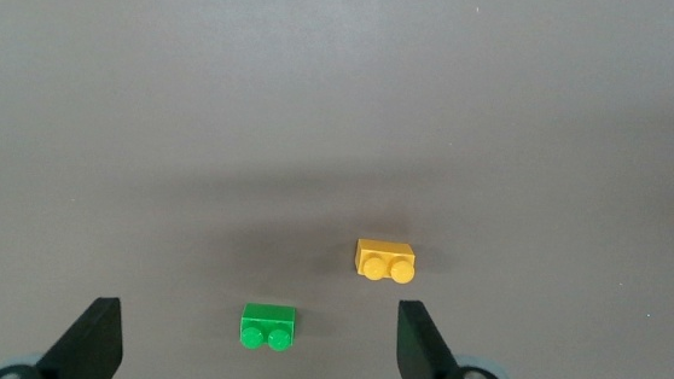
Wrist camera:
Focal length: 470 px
### When shrinking the frame from the left edge only, which survives the crop longest, the yellow block seen at <379, 260> or the green two-stud brick seen at <267, 324>?
The yellow block.

### If a line-scan sensor read this frame column by column starting from the left edge, which would it capture first, the yellow block seen at <379, 260> or the green two-stud brick seen at <267, 324>?
The green two-stud brick.

